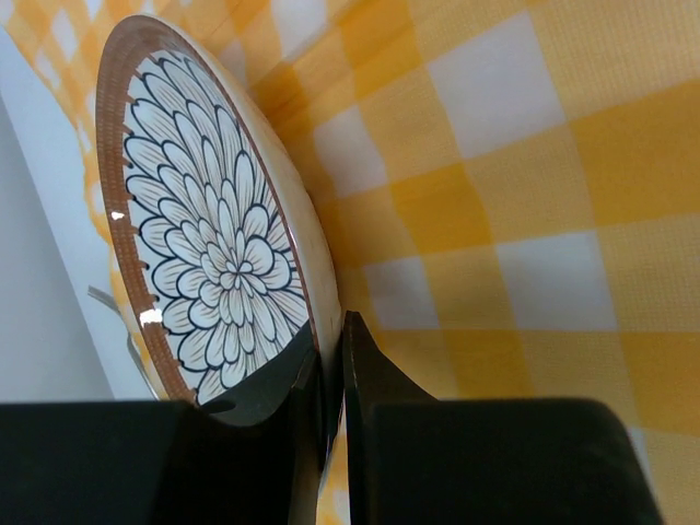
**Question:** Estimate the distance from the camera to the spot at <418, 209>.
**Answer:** roughly 12.5 cm

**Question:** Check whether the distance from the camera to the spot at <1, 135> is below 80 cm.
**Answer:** yes

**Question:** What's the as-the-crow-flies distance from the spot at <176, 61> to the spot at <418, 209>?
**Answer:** roughly 10.8 cm

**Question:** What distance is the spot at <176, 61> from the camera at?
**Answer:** roughly 15.9 cm

